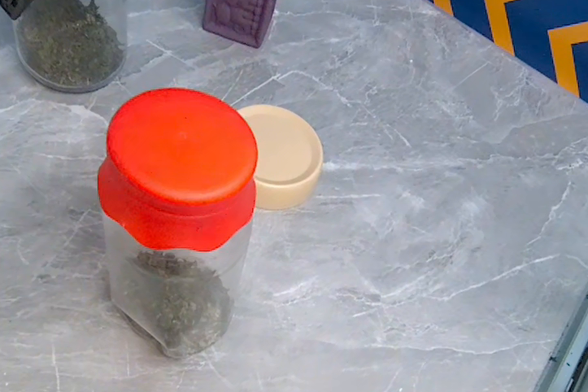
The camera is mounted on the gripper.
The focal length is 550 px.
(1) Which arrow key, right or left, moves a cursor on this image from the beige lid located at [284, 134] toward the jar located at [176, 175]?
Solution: Left.
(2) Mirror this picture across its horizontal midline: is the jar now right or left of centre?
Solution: Left.
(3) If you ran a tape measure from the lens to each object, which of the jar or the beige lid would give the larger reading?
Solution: The beige lid.
